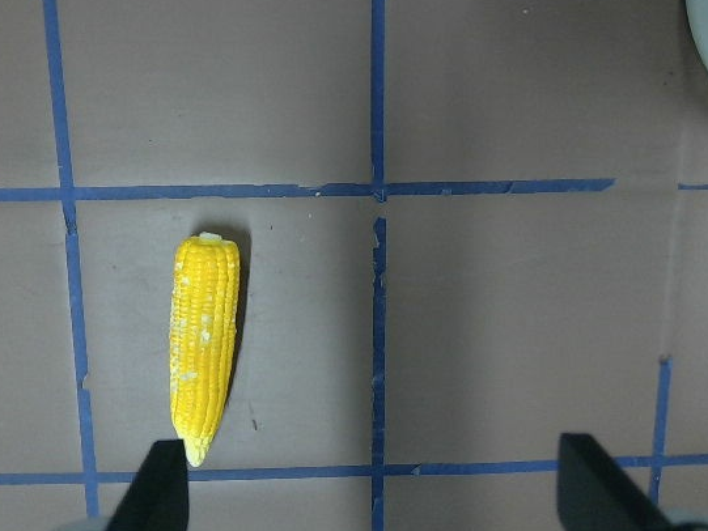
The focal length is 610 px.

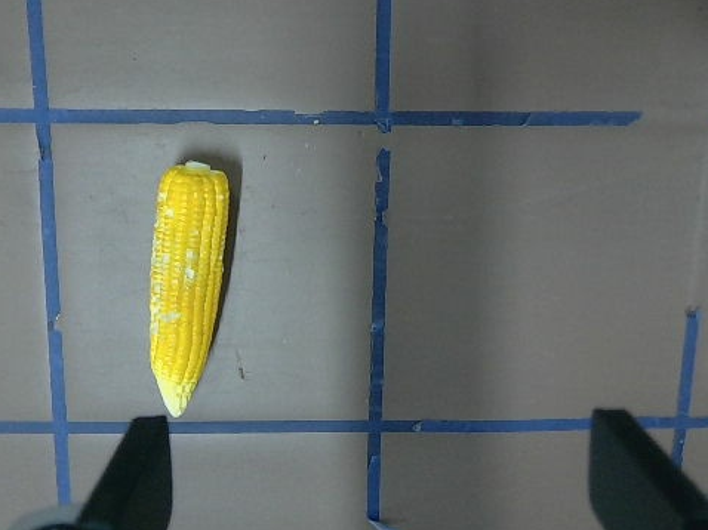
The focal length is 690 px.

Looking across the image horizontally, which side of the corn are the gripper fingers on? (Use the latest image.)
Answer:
Right.
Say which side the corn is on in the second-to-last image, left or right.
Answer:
Left.
